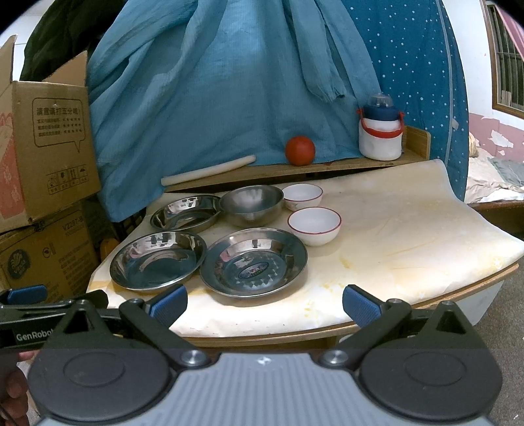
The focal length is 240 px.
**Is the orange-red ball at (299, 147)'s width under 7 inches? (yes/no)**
Yes

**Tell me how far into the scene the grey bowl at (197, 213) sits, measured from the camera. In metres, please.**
Approximately 0.514 metres.

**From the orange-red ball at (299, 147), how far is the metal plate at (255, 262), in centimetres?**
roughly 28.3 centimetres

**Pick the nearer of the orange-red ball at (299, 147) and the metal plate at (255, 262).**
Closer: the metal plate

